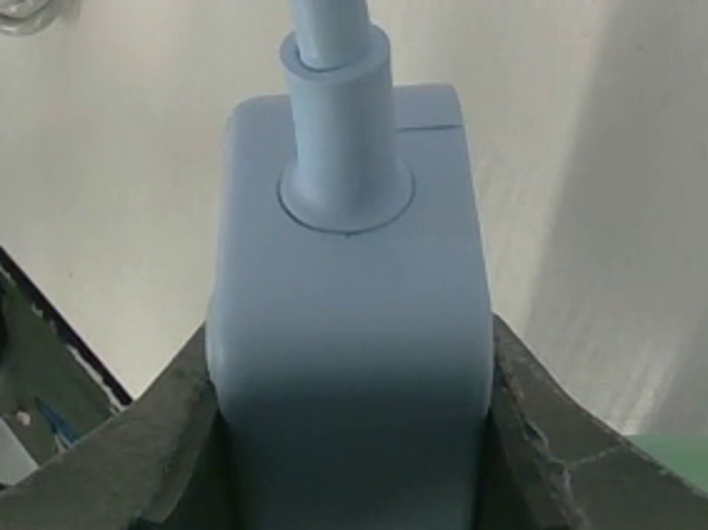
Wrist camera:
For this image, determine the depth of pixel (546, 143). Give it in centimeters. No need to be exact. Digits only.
23
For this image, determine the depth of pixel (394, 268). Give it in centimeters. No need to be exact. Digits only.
11
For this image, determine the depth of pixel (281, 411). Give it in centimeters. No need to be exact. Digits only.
11
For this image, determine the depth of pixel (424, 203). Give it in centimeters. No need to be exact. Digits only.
11
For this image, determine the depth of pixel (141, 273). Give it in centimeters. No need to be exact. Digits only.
41
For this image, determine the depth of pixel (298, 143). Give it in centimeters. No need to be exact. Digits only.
11
